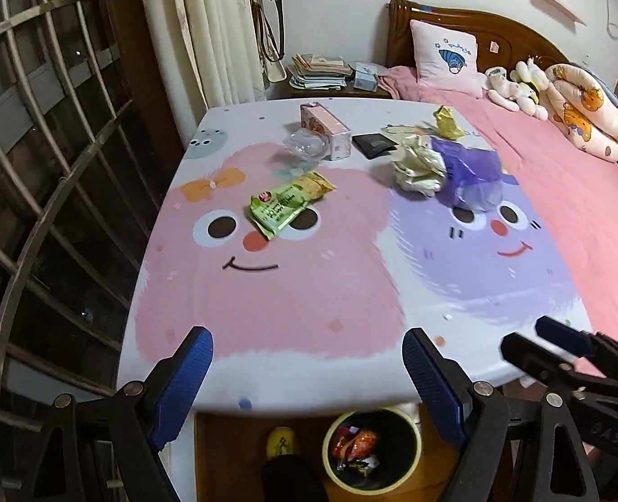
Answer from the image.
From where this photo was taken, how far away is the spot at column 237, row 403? Looks like 10 in.
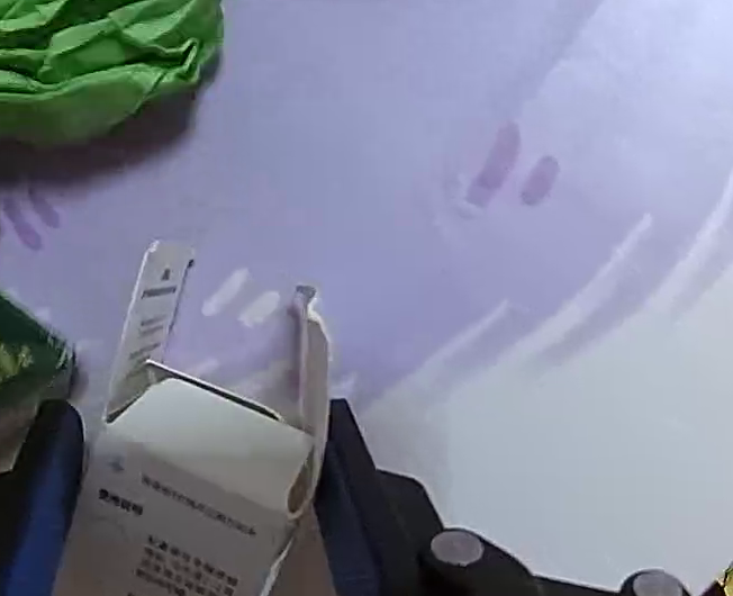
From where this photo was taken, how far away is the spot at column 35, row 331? Looks like 5 in.
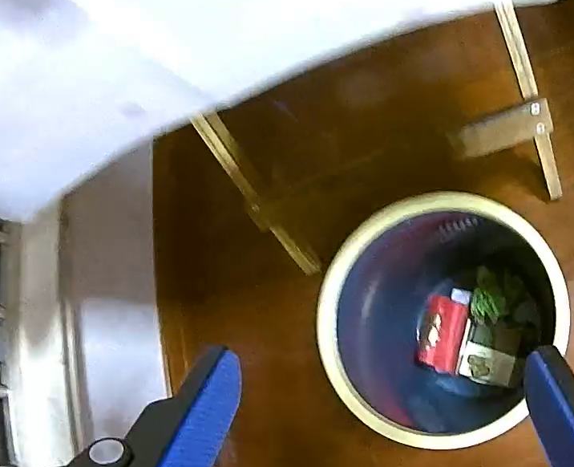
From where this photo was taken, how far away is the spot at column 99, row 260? Looks like 31 in.
